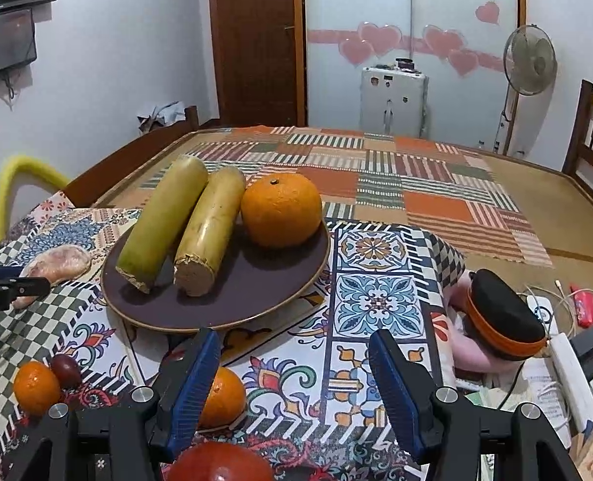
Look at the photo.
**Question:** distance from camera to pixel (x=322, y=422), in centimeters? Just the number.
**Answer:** 14.3

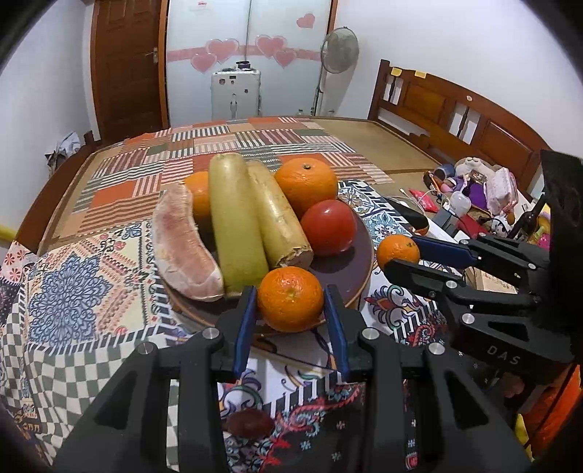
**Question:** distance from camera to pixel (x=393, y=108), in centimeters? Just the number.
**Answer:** 126.1

